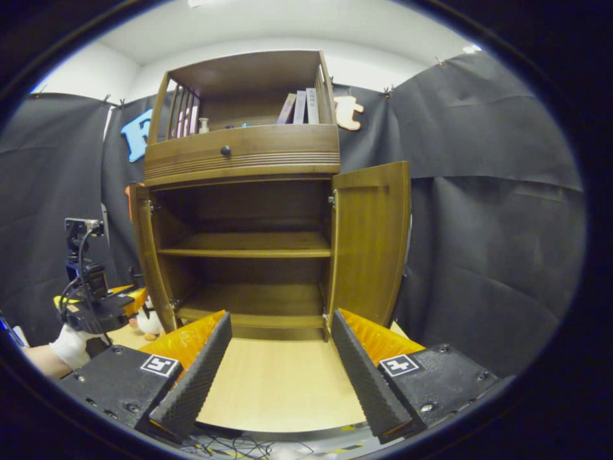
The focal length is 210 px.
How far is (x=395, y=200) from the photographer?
237 mm

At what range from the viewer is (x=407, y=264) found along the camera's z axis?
3.678 feet

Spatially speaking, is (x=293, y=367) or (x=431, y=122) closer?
(x=293, y=367)

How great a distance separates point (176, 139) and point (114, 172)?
67.5 cm

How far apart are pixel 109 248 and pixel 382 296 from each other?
4.049ft

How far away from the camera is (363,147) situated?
1024 mm

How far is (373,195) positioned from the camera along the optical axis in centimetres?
29.8

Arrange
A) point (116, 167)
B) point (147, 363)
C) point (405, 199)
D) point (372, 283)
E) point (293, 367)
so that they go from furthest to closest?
point (116, 167) → point (293, 367) → point (372, 283) → point (405, 199) → point (147, 363)

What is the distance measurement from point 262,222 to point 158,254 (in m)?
0.459

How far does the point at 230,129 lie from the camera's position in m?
0.438

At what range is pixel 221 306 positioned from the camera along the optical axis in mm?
663

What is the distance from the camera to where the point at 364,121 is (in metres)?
1.006

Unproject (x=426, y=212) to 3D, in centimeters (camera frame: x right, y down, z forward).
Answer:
(63.3, -10.6, 92.9)

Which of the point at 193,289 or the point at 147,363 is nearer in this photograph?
the point at 147,363

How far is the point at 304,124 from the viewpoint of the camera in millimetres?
451

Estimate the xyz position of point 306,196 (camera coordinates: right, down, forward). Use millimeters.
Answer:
(1, -162, 855)

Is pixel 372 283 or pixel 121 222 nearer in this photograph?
pixel 372 283

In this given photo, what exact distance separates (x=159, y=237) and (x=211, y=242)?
0.575 feet

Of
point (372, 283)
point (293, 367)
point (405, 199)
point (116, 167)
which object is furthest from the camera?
point (116, 167)

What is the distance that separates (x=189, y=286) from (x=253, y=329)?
1.074ft

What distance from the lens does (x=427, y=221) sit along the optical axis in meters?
0.926

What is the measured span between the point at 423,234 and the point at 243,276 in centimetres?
95.4

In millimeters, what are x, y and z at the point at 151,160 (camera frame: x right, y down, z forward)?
(-430, -234, 418)
